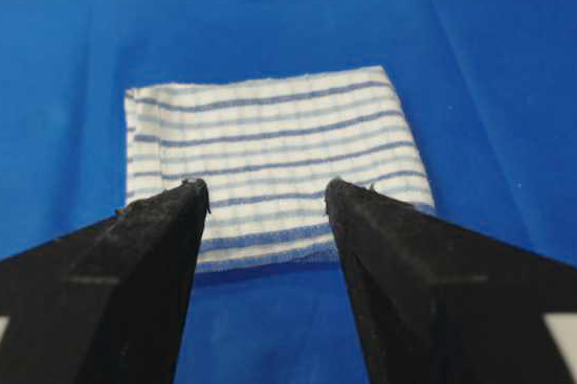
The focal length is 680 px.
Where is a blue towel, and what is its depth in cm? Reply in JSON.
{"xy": [272, 151], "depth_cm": 44.0}
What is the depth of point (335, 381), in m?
0.344
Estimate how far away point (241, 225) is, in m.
0.398
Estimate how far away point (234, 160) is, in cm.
43.3
